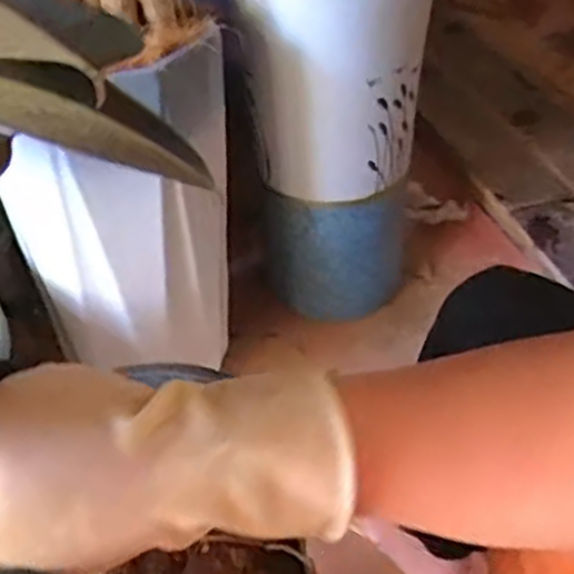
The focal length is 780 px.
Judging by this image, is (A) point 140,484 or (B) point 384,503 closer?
(A) point 140,484

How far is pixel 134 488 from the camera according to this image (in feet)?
0.955

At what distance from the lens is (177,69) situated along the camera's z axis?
79.5 cm

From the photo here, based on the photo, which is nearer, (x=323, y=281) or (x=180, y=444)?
(x=180, y=444)

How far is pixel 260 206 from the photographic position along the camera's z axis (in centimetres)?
111.8

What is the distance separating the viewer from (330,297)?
3.932 feet

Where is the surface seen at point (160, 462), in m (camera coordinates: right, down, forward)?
(-0.045, 0.062, 0.293)

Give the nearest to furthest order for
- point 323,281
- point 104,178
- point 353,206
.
point 104,178
point 353,206
point 323,281

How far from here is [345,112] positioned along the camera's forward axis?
97.4cm

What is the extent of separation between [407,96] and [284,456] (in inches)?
30.73

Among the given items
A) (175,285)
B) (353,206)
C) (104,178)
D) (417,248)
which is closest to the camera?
(104,178)

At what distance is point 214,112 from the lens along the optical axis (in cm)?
88.2

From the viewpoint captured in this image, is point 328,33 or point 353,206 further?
point 353,206

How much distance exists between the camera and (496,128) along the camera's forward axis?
1.424m

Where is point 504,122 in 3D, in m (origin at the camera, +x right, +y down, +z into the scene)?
(0.411, -0.309, 1.428)

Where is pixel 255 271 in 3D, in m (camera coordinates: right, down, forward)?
(-0.049, -0.025, 1.208)

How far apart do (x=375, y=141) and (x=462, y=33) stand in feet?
2.905

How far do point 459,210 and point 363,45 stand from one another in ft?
1.677

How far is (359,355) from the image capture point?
1.160 m

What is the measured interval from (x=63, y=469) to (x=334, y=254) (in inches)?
34.17

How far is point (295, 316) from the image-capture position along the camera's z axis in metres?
1.214

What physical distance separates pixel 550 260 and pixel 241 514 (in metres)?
0.965

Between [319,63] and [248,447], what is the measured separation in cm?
71.4
